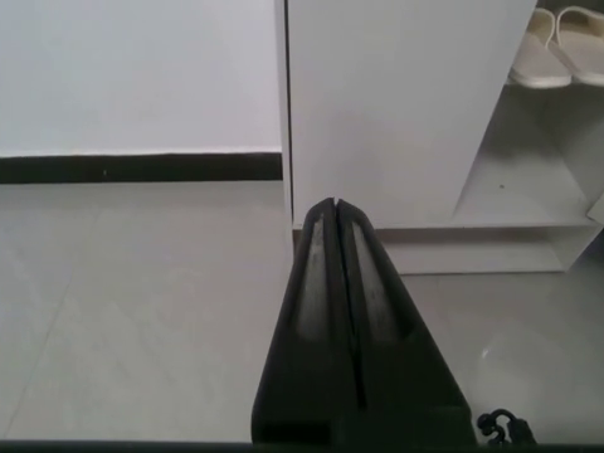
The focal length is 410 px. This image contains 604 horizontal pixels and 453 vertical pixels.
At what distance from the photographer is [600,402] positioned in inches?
22.62

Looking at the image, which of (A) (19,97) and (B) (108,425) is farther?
(A) (19,97)

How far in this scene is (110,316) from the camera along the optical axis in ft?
2.133

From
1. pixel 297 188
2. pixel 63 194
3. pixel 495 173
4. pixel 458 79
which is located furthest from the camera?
pixel 63 194

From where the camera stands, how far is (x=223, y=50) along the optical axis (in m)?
0.654

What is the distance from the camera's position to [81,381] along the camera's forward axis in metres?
0.585

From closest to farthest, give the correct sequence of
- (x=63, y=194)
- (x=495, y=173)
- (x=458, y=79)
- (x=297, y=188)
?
(x=458, y=79), (x=297, y=188), (x=495, y=173), (x=63, y=194)

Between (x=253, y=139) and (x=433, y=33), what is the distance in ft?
1.461

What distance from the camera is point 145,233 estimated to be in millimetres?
750

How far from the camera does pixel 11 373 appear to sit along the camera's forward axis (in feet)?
1.946

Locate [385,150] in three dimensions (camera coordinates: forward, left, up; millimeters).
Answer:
(494, -99, 91)

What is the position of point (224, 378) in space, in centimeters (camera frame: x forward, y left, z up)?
(59.1, 11.3, -22.0)

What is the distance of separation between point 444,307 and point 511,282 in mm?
136

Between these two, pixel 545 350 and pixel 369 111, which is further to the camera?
pixel 545 350

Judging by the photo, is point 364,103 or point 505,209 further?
point 505,209

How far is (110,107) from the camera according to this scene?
0.719 metres

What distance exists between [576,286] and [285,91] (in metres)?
0.607

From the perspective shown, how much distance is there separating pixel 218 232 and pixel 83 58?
1.169 ft

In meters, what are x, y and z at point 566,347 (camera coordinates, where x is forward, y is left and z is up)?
(0.625, -0.409, -0.188)

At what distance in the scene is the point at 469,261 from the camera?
0.708m

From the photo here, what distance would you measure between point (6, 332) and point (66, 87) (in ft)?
1.349

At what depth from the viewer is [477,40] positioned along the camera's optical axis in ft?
1.305

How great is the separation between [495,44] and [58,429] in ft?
2.309
